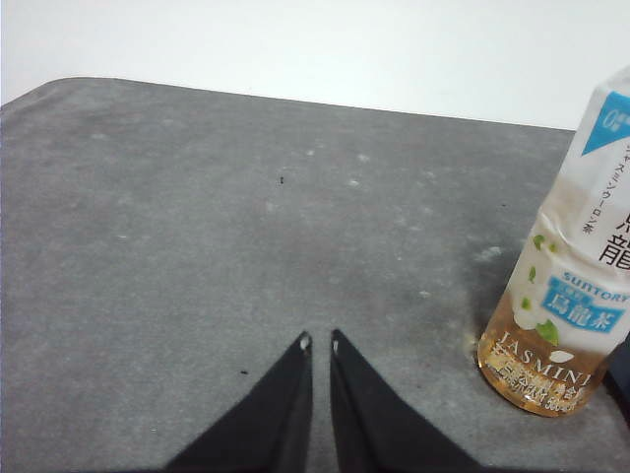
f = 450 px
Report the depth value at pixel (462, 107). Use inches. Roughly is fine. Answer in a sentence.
In this image, the depth of pixel (462, 107) is roughly 28 inches.
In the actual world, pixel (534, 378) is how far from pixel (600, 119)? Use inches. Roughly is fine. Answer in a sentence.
Between pixel (534, 378) and pixel (600, 119), the distance is 5 inches.
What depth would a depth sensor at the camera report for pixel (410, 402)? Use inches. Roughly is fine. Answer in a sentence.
The camera's distance to pixel (410, 402) comes out to 10 inches.
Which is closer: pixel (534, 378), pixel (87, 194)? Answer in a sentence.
Between pixel (534, 378) and pixel (87, 194), the lens is nearest to pixel (534, 378).
